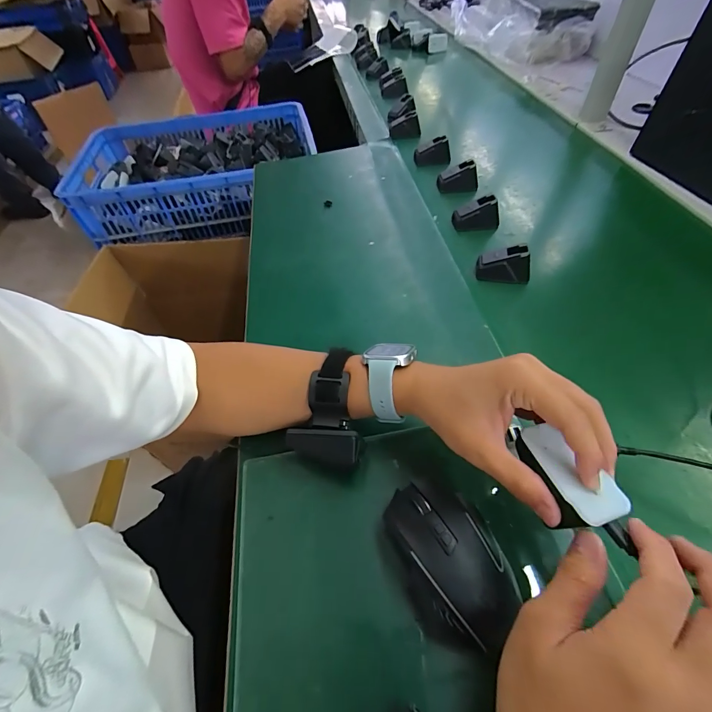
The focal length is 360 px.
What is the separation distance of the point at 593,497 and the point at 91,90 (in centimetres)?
282.9

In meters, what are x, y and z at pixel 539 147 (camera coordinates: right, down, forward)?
(0.437, -0.496, 0.866)

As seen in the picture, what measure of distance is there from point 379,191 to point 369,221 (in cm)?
9.7

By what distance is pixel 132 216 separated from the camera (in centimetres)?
86.5

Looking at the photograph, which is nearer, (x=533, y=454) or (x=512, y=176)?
(x=533, y=454)

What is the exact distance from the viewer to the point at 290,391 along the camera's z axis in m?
0.33

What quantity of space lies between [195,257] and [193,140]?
16.83 inches

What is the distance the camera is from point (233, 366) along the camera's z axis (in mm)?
336

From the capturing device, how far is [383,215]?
0.59 m

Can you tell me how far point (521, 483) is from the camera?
23.7cm

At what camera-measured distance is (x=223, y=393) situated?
1.097ft

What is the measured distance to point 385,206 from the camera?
60.6cm

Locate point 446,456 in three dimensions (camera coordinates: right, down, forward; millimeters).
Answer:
(85, 94, 339)

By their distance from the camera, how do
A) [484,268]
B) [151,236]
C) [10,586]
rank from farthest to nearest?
1. [151,236]
2. [484,268]
3. [10,586]

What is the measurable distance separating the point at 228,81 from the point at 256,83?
13.2 centimetres

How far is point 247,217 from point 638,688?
0.98 meters

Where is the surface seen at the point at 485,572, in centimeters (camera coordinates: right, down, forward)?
(8.9, 14.8, 24.8)

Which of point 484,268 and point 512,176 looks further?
point 512,176

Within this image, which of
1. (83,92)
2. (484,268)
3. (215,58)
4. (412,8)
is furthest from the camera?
(83,92)

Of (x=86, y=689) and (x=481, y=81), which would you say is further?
(x=481, y=81)

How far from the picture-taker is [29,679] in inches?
7.74

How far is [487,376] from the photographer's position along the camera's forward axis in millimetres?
255

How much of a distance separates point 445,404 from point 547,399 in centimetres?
6.8
